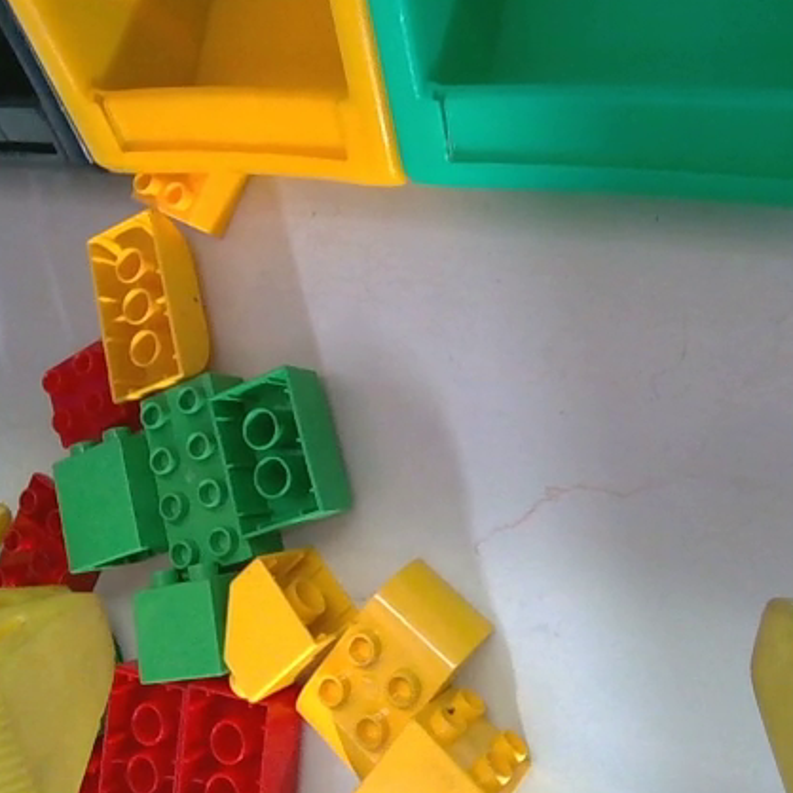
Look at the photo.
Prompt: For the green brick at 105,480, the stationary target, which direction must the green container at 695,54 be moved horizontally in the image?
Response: Left.

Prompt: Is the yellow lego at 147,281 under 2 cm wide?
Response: No.

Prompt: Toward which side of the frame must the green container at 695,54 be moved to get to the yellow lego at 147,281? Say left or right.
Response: Left.

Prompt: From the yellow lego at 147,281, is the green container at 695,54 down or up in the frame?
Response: Up.

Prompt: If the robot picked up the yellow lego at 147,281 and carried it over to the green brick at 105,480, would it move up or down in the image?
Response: Down.

